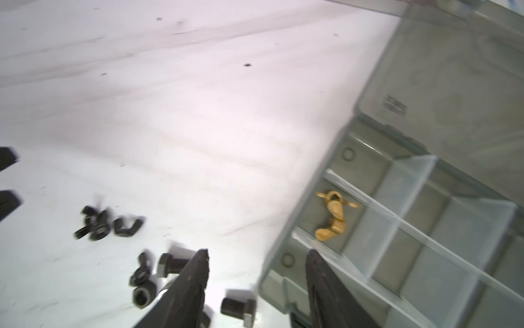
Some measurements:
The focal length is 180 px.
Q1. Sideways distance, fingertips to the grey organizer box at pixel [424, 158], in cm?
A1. 15.5 centimetres right

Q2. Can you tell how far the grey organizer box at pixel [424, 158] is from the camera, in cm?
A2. 17.0 centimetres

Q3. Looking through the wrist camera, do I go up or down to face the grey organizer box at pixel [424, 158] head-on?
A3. Up

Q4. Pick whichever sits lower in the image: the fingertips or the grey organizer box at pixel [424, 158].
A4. The fingertips

